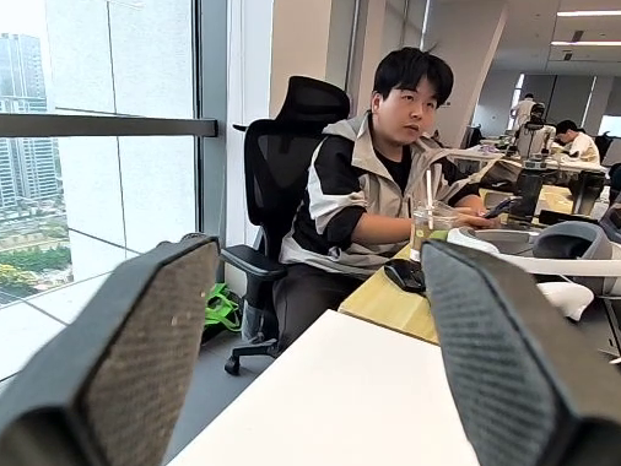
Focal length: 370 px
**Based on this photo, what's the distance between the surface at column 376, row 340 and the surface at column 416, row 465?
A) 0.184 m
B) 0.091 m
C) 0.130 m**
A)

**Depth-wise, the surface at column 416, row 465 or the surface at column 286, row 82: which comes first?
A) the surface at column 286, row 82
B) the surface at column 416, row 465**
B)

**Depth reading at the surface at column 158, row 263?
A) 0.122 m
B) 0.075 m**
B)

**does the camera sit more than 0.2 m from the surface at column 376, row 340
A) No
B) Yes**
B)

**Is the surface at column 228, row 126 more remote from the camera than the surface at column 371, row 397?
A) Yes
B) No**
A)

